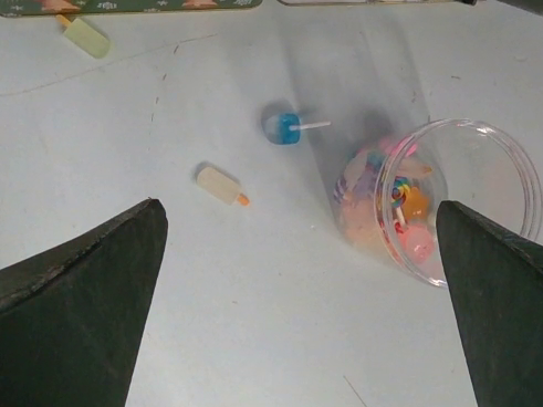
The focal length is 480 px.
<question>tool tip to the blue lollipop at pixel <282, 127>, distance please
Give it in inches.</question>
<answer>About 6.4 in</answer>
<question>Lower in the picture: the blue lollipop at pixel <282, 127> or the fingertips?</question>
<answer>The fingertips</answer>
